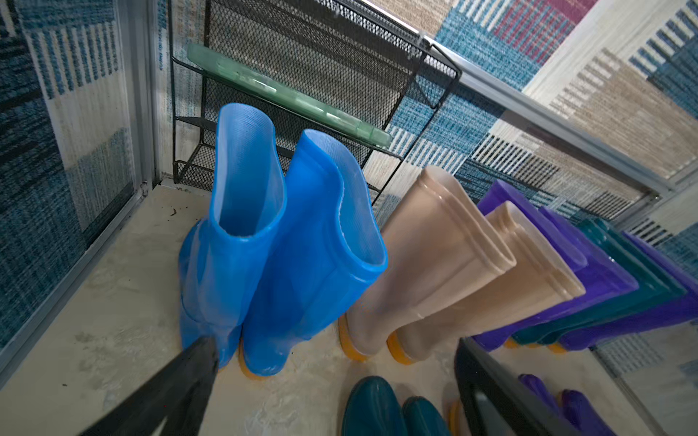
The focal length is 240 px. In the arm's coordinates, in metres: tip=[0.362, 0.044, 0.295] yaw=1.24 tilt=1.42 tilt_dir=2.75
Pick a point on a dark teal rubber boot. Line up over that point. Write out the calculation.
Dark teal rubber boot: pixel (372, 412)
Spot straight below the gripper: below the picture
Error right in the picture: about 0.137 m
Error up in the picture: about 0.059 m
Picture right, in the arm's axes = (cos(yaw), sin(yaw)) = (cos(1.24), sin(1.24)) = (0.325, 0.946)
Picture up, in the arm's axes = (-sin(yaw), cos(yaw)) = (-0.946, 0.325)
Move = error right * picture right + error up * picture up = 0.137 * (0.325, 0.946) + 0.059 * (-0.946, 0.325) = (-0.011, 0.149) m
Goal = tip + move = (0.362, 0.044) + (-0.011, 0.149) = (0.351, 0.193) m
Length of the move = sqrt((-0.011)^2 + 0.149^2) = 0.149 m
Lined up already (within 0.02 m)? 0.149 >= 0.02, so no
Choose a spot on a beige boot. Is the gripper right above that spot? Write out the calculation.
Beige boot: pixel (449, 253)
Spot straight below the gripper: below the picture
Error right in the picture: about 0.147 m
Error up in the picture: about 0.141 m
Picture right, in the arm's axes = (cos(yaw), sin(yaw)) = (cos(1.24), sin(1.24)) = (0.325, 0.946)
Picture up, in the arm's axes = (-sin(yaw), cos(yaw)) = (-0.946, 0.325)
Move = error right * picture right + error up * picture up = 0.147 * (0.325, 0.946) + 0.141 * (-0.946, 0.325) = (-0.086, 0.185) m
Goal = tip + move = (0.362, 0.044) + (-0.086, 0.185) = (0.276, 0.229) m
Length of the move = sqrt((-0.086)^2 + 0.185^2) = 0.204 m
Lined up (within 0.02 m)? 0.204 >= 0.02, so no
